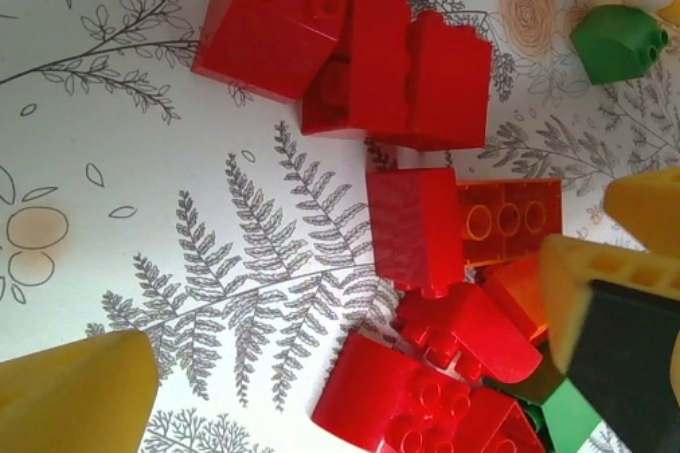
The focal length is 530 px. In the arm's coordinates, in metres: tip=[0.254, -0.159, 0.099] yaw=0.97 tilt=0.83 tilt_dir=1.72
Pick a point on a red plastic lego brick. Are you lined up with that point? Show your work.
Red plastic lego brick: pixel (274, 18)
Spot straight below the gripper: (238, 290)
Offset right in the picture ≈ -0.002 m
Offset up in the picture ≈ 0.077 m
Picture right, in the arm's axes = (cos(yaw), sin(yaw)) = (cos(0.97), sin(0.97)) = (0.565, 0.825)
Picture up, in the arm's axes = (-sin(yaw), cos(yaw)) = (-0.825, 0.565)
Move = offset right · picture right + offset up · picture up = -0.002 · (0.565, 0.825) + 0.077 · (-0.825, 0.565) = (-0.065, 0.042) m
Goal = tip + move = (0.254, -0.159) + (-0.065, 0.042) = (0.189, -0.117) m
Distance to move = √((-0.065)² + 0.042²) = 0.077 m
Lined up (within 0.02 m)? 0.077 ≥ 0.02, so no
